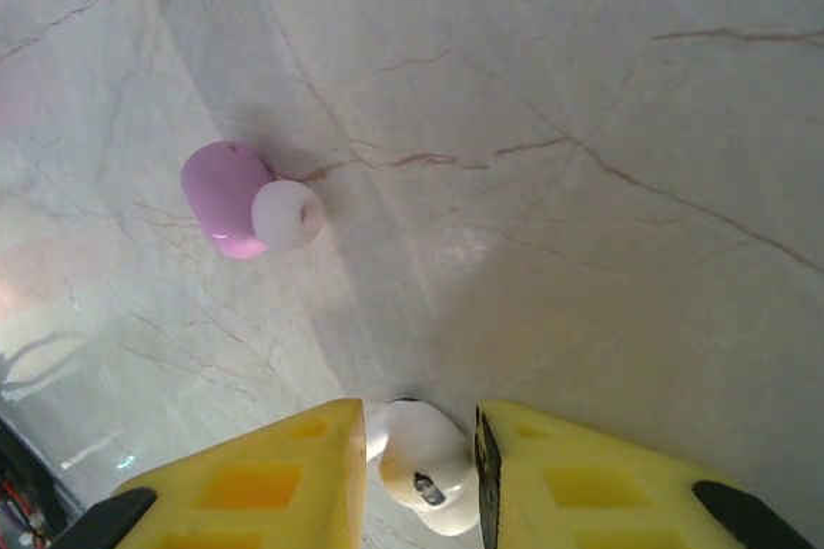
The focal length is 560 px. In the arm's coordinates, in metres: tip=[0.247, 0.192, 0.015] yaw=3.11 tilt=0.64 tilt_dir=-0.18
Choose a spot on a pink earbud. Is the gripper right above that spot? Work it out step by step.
Pink earbud: pixel (227, 197)
Spot straight below the gripper: (419, 429)
Offset right in the picture ~ -0.037 m
Offset up in the picture ~ 0.035 m
Picture right, in the arm's axes = (cos(yaw), sin(yaw)) = (cos(3.11), sin(3.11)) = (-1.000, 0.032)
Picture up, in the arm's axes = (-sin(yaw), cos(yaw)) = (-0.032, -1.000)
Move = offset right * picture right + offset up * picture up = -0.037 * (-1.000, 0.032) + 0.035 * (-0.032, -1.000) = (0.036, -0.036) m
Target = tip + move = (0.247, 0.192) + (0.036, -0.036) = (0.283, 0.156) m
Length of the move = sqrt(0.036**2 + (-0.036)**2) = 0.051 m
Lined up (within 0.02 m)? 0.051 >= 0.02, so no
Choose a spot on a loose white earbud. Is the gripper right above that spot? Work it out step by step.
Loose white earbud: pixel (429, 481)
Spot straight below the gripper: (419, 429)
Offset right in the picture ~ 0.004 m
Offset up in the picture ~ -0.006 m
Picture right, in the arm's axes = (cos(yaw), sin(yaw)) = (cos(3.11), sin(3.11)) = (-1.000, 0.032)
Picture up, in the arm's axes = (-sin(yaw), cos(yaw)) = (-0.032, -1.000)
Move = offset right * picture right + offset up * picture up = 0.004 * (-1.000, 0.032) + (-0.006) * (-0.032, -1.000) = (-0.004, 0.006) m
Target = tip + move = (0.247, 0.192) + (-0.004, 0.006) = (0.243, 0.198) m
Length of the move = sqrt((-0.004)**2 + 0.006**2) = 0.007 m
Lined up (within 0.02 m)? 0.007 < 0.02, so yes
